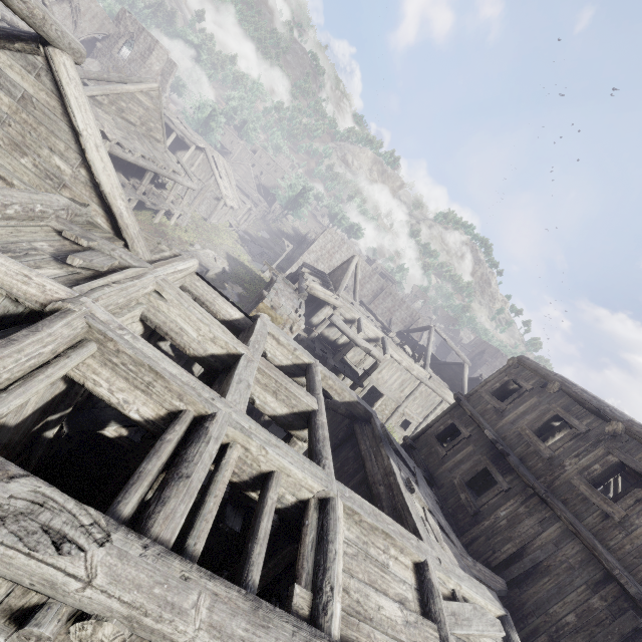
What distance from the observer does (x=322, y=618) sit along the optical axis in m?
3.62

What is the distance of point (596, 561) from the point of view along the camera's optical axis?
277 inches

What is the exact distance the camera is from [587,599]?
675cm

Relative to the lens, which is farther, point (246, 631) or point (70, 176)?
point (70, 176)

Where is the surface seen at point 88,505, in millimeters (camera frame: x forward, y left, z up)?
(7125, 5154, -4086)

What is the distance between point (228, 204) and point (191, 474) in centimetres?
3781

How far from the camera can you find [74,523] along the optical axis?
8.04 feet

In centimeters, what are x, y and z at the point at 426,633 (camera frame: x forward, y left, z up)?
(446, -147, -434)

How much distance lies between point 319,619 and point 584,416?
9.72 m

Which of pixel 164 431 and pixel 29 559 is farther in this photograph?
pixel 164 431

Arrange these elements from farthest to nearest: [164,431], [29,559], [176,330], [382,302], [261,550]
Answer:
[382,302], [176,330], [164,431], [261,550], [29,559]

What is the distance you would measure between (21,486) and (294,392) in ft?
15.6

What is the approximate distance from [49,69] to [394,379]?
22.8m

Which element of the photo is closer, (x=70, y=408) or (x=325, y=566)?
(x=325, y=566)

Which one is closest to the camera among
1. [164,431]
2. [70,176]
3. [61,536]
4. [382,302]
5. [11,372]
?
[61,536]

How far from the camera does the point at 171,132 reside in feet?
117

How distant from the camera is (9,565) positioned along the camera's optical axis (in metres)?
2.17

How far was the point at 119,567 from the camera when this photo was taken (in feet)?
7.92

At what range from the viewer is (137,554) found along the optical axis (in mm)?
2520

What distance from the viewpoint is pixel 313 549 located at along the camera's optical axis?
430 cm

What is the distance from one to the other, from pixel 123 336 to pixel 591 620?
33.6ft

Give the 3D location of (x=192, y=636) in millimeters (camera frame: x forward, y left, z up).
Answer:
(2539, 1020, -2495)

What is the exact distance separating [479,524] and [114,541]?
1014cm
